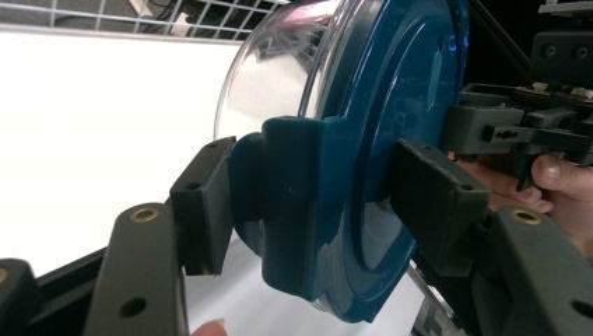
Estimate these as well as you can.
Question: How much distance separates the camera from the lid @ <411, 90> in metres? Roughly is fine. Return JSON.
Answer: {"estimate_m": 0.12}

Question: How far away from the viewer does the blue side latch @ <294, 195> sit in metres? Roughly is fine. Return JSON.
Answer: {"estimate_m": 0.09}

Question: Need the farther of the spot at <392, 301> and the spot at <376, 137> from the camera. Return JSON.
Answer: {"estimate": "spot at <392, 301>"}

